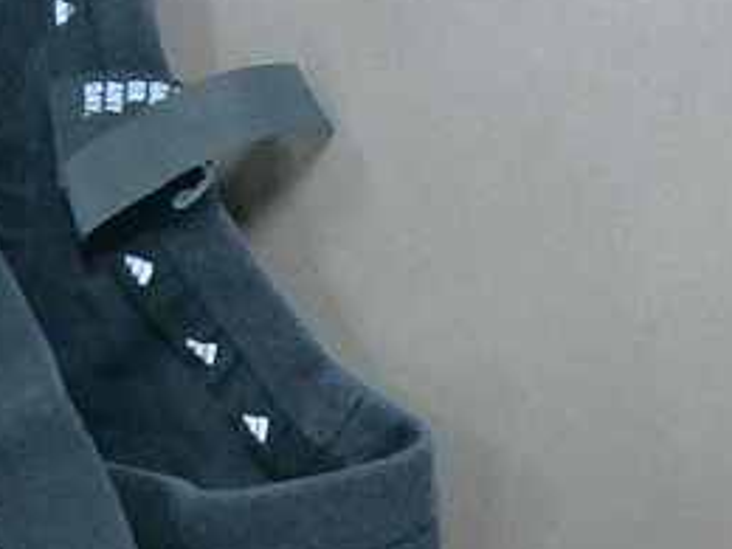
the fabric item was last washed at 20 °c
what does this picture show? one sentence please a close-up of part of a dark grey garment with small white logos along a strip and a loop-like tag sticking out, lying on a beige surface.
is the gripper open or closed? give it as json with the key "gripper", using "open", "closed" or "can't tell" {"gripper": "can't tell"}
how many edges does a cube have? 12 edges
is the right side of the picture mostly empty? yes, mostly empty
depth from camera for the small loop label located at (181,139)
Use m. 0.247 metres
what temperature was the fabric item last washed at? 20 °c
